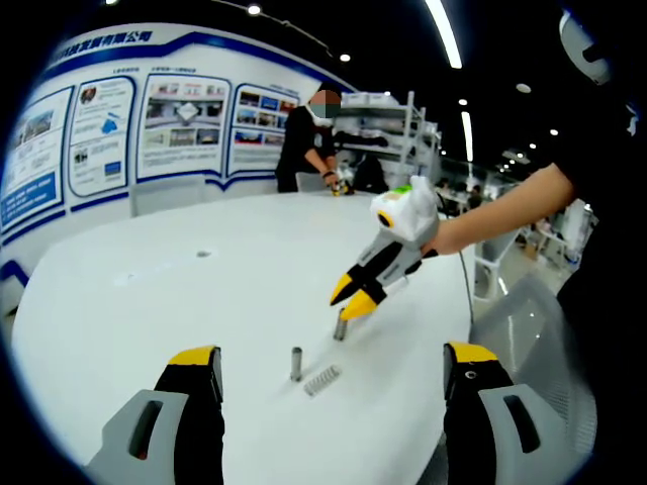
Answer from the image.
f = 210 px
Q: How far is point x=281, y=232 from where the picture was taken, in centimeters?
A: About 68.8 centimeters
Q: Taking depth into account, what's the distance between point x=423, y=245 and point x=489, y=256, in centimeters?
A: About 110.8 centimeters
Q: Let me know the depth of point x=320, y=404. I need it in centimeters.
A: About 20.0 centimeters
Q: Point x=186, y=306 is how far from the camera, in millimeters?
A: About 305 millimeters
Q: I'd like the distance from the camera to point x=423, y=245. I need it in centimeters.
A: About 25.5 centimeters
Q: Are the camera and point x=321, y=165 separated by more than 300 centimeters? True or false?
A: False
